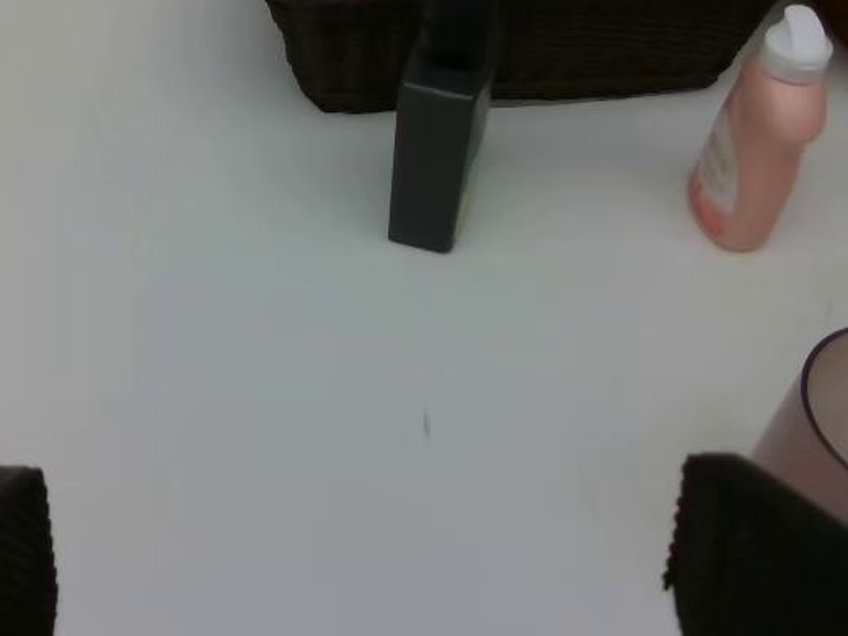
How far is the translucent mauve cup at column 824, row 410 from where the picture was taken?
13.5 inches.
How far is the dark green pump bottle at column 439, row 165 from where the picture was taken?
17.2 inches.
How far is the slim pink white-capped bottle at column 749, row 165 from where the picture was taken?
17.8 inches.
